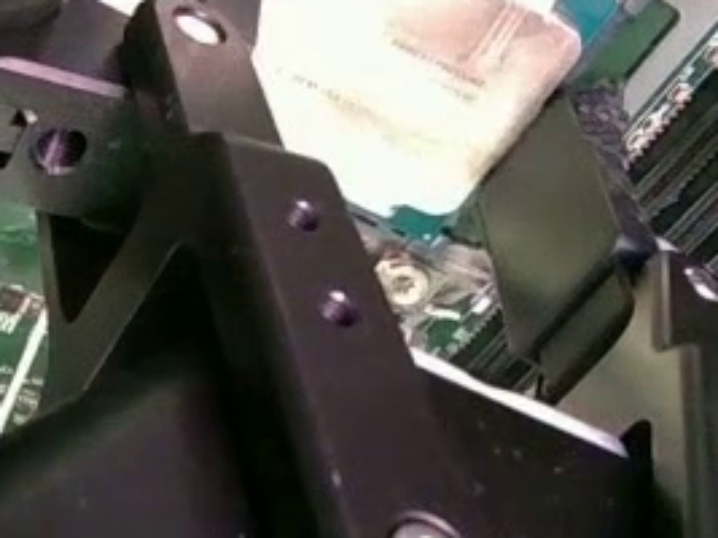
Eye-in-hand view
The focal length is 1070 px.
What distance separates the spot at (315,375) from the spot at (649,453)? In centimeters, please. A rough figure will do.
4
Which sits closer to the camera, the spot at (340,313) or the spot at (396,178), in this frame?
spot at (340,313)
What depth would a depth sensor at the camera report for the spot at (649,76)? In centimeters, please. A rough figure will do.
16
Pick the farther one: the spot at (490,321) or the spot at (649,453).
spot at (490,321)
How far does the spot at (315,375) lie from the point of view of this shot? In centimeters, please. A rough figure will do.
7
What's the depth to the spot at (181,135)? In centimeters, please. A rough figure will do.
9
